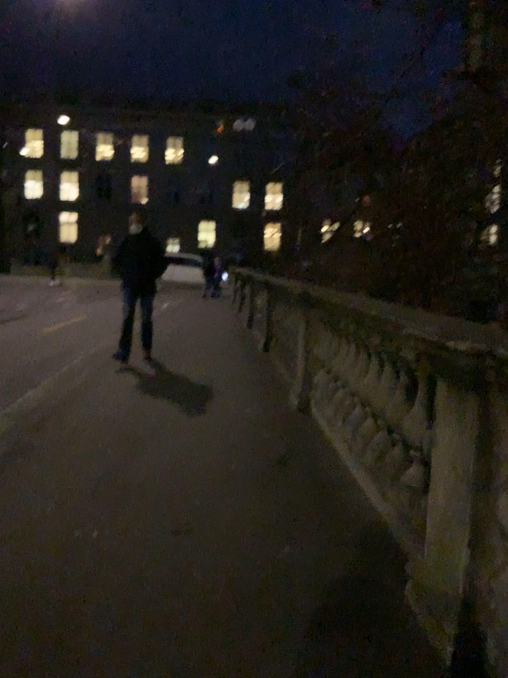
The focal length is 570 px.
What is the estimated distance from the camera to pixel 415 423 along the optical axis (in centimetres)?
256

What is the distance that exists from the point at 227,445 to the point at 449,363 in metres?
2.53

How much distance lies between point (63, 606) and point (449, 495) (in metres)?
1.50

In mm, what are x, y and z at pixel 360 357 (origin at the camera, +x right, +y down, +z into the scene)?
(666, 162, 3537)

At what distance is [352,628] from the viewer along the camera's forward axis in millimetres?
2047

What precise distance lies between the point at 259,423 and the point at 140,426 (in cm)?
95

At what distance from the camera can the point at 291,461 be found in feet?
12.2

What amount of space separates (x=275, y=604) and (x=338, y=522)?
0.77 meters

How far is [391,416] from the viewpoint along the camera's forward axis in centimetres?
294

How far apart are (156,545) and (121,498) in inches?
24.2

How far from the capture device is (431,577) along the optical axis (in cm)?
200

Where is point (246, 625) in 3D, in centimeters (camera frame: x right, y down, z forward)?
(-3, 107, 207)

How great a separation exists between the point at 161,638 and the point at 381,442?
1.54 meters

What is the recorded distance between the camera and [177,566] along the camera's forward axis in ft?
8.09

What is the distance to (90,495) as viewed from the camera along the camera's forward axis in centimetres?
323

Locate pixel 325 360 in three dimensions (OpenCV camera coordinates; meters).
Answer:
(0.55, 0.22, 4.27)

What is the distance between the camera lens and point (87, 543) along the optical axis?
106 inches

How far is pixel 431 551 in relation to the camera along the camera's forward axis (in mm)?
2033
